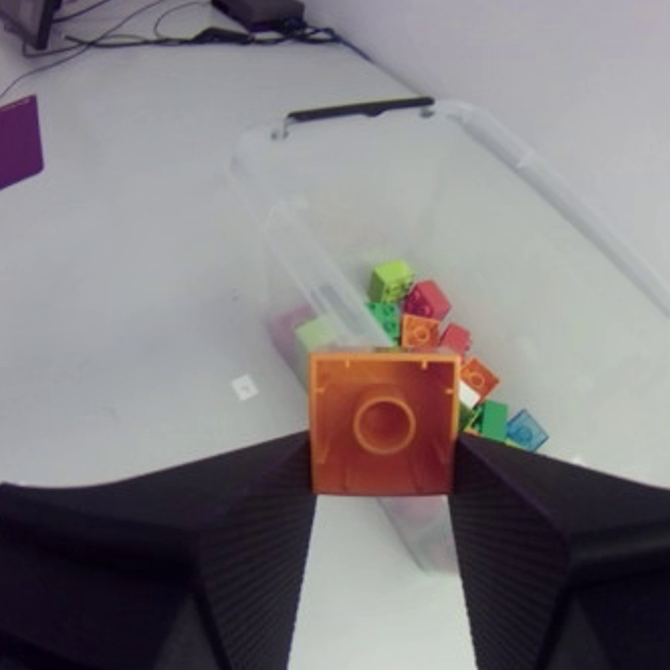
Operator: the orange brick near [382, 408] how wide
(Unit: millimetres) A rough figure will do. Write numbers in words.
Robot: thirty-one millimetres
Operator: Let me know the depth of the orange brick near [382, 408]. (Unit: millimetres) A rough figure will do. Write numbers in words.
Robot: ninety-five millimetres
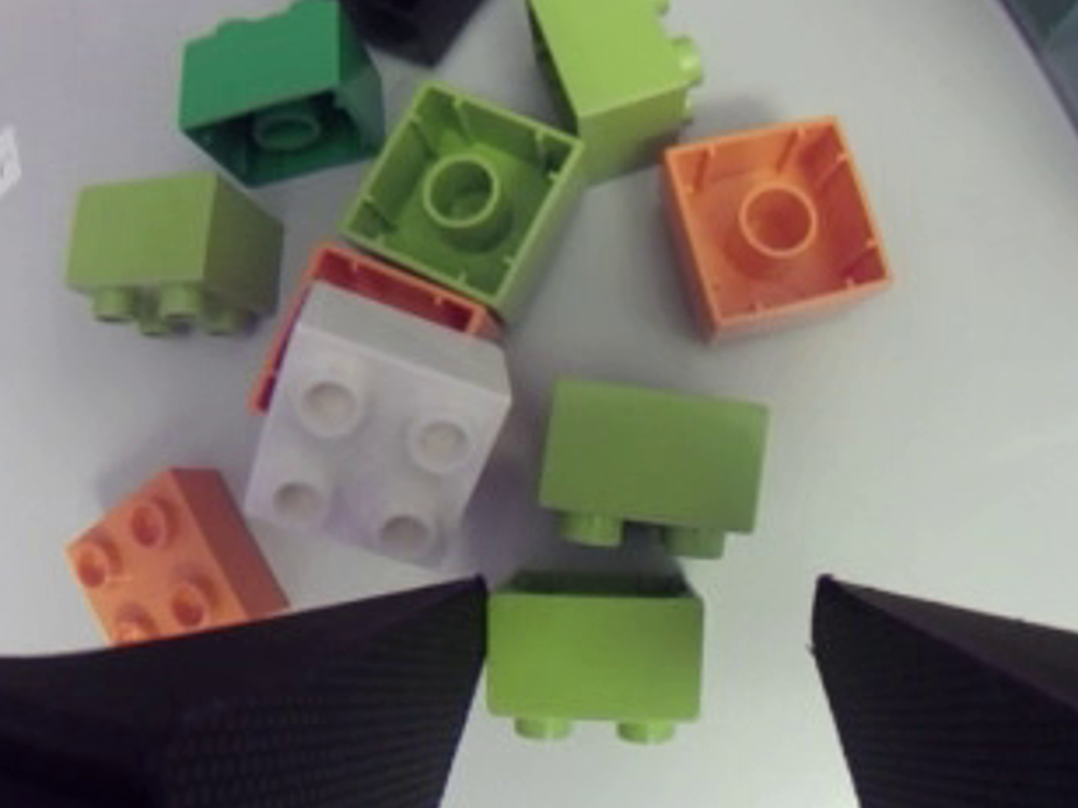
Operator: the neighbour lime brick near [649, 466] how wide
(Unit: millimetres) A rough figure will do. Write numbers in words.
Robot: nineteen millimetres
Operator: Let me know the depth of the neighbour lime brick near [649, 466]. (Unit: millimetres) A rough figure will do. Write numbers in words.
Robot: one hundred fourteen millimetres
